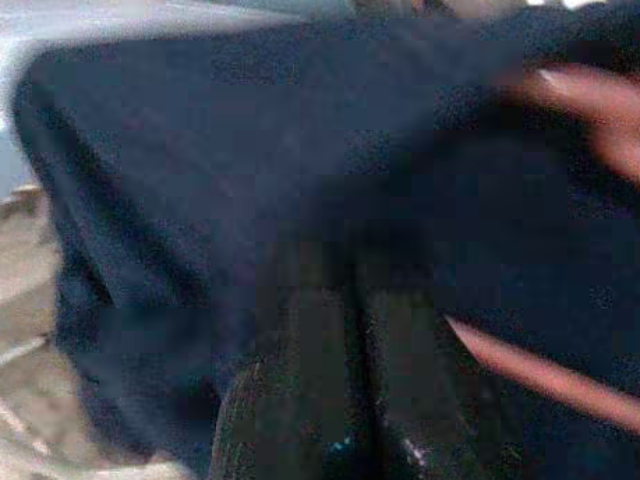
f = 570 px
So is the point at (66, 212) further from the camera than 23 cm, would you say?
no
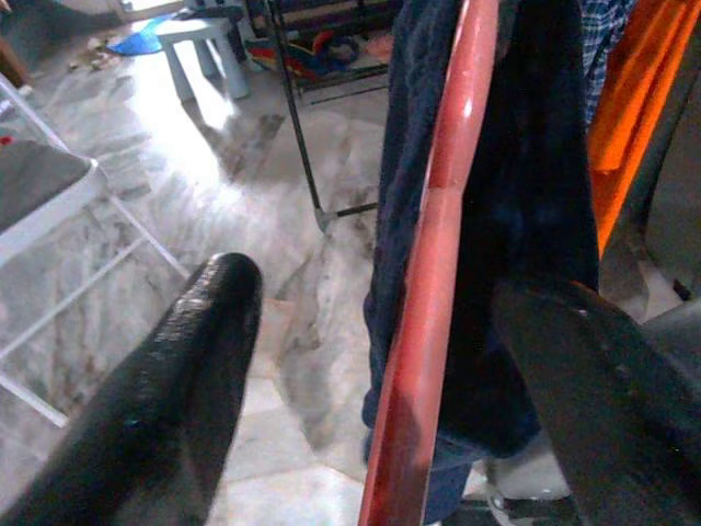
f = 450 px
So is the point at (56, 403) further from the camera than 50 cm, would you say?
yes
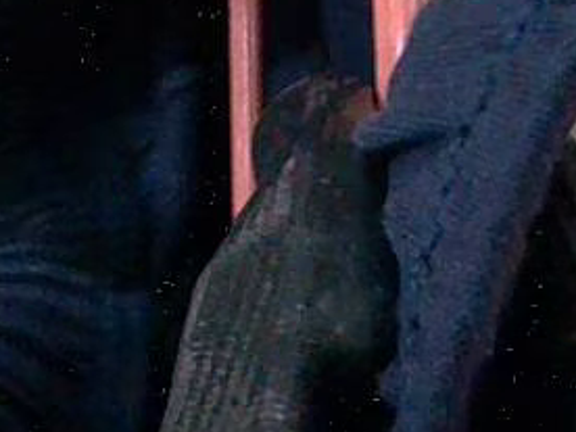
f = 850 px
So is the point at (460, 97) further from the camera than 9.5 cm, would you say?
no
